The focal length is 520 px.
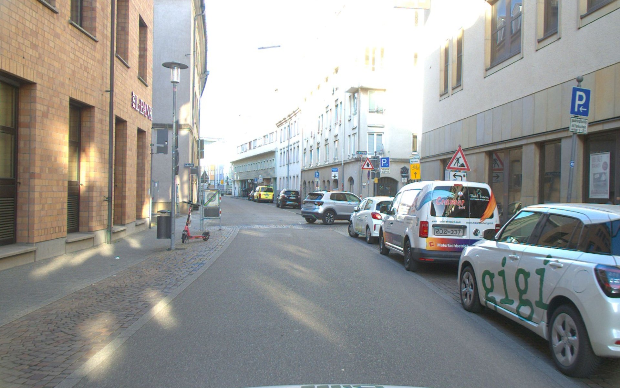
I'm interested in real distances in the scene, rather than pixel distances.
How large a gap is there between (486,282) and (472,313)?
1.61ft

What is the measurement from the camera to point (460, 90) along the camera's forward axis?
18.0 meters

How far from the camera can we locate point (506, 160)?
1659cm

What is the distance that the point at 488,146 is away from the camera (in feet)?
51.3

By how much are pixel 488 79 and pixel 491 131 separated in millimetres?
1539

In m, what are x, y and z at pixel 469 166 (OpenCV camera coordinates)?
(4.97, -0.75, 16.84)

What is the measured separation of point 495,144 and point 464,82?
3024 millimetres

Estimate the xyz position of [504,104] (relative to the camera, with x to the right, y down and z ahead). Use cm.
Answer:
(532, -230, 1466)

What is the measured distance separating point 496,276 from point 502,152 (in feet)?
36.2

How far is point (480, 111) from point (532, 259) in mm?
11586

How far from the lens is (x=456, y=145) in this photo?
59.9 feet

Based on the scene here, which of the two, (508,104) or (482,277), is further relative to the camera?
(508,104)

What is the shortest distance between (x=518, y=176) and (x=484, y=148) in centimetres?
152

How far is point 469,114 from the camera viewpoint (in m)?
17.2

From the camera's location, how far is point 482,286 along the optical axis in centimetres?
670

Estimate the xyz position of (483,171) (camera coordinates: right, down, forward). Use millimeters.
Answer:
(5253, -564, 16212)

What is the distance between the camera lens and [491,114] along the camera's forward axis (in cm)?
1544

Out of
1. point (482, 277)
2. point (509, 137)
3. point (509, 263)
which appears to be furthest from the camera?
point (509, 137)

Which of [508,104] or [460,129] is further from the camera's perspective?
[460,129]

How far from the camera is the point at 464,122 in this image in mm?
17546

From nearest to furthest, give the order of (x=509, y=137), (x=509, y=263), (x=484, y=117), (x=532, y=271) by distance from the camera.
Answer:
1. (x=532, y=271)
2. (x=509, y=263)
3. (x=509, y=137)
4. (x=484, y=117)

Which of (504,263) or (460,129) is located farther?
(460,129)

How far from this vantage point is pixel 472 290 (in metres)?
7.04
